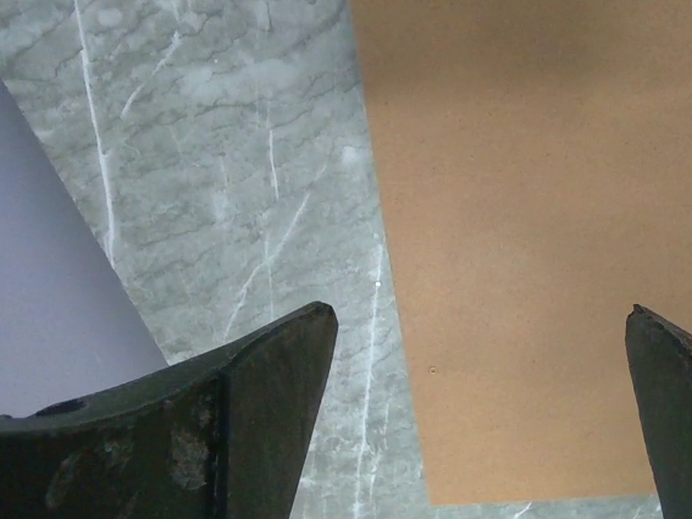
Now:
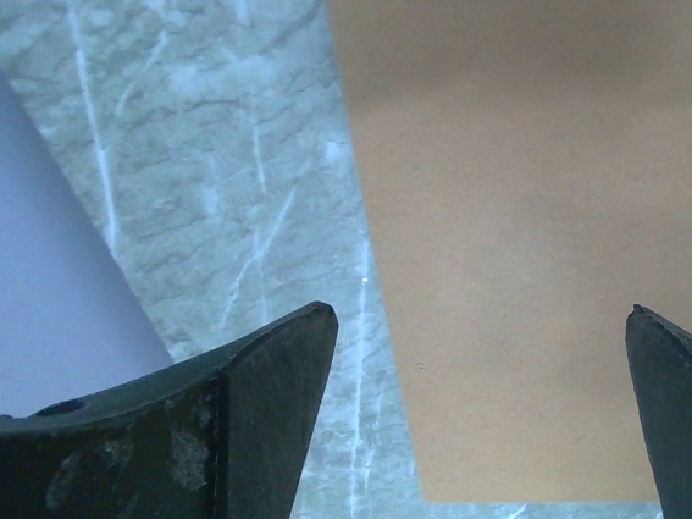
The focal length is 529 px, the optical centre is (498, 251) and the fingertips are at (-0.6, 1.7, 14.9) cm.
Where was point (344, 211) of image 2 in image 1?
[360, 215]
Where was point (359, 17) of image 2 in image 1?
[383, 23]
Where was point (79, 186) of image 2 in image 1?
[77, 191]
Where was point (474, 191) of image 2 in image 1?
[492, 195]
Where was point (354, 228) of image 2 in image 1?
[369, 233]
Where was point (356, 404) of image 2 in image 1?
[364, 409]
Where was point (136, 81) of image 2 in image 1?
[144, 83]
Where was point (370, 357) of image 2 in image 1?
[380, 361]
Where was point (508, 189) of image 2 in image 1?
[525, 193]
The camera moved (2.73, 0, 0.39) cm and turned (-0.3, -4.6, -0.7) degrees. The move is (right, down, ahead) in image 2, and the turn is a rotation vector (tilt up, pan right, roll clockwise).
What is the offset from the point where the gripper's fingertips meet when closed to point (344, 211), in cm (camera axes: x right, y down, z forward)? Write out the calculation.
Same point in image 1: (360, 215)
Lens distortion: small
Without the rotation = (360, 215) rotated by (0.3, 4.6, 0.7) degrees = (405, 211)
Parallax in x = 405 − 344 = 61 px
Pixels from centre = 405 − 498 = -93 px
Depth = (focal length × move right − pixels from centre × move ahead) ÷ parallax = (529 × 2.73 − (-93) × 0.39) ÷ 61 = (1444.17 − (-36.27)) ÷ 61 = 1480.44 ÷ 61 = 24.3 cm
Right of the camera = (x − centre x) × depth ÷ focal length = (344 − 498) × 24.3 ÷ 529 = -7.1 cm
Down from the camera = (y − centre y) × depth ÷ focal length = (211 − 251) × 24.3 ÷ 529 = -1.8 cm
From the fingertips = (right, down, depth) − fingertips = (-7.1, -1.8, 24.3) − (-0.6, 1.7, 14.9) = (-6.5, -3.5, 9.4) cm
Between the fingers? no
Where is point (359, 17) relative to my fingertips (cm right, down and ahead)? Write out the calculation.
Same point in image 1: (383, 23)
Lens distortion: small
Without the rotation = (383, 23) rotated by (0.3, 4.6, 0.7) degrees = (429, 22)
Parallax in x = 429 − 359 = 70 px
Pixels from centre = 429 − 498 = -69 px
Depth = (focal length × move right − pixels from centre × move ahead) ÷ parallax = (529 × 2.73 − (-69) × 0.39) ÷ 70 = (1444.17 − (-26.91)) ÷ 70 = 1471.08 ÷ 70 = 21.0 cm
Right of the camera = (x − centre x) × depth ÷ focal length = (359 − 498) × 21.0 ÷ 529 = -5.5 cm
Down from the camera = (y − centre y) × depth ÷ focal length = (17 − 251) × 21.0 ÷ 529 = -9.3 cm
From the fingertips = (right, down, depth) − fingertips = (-5.5, -9.3, 21.0) − (-0.6, 1.7, 14.9) = (-4.9, -11.0, 6.1) cm
Between the fingers? no
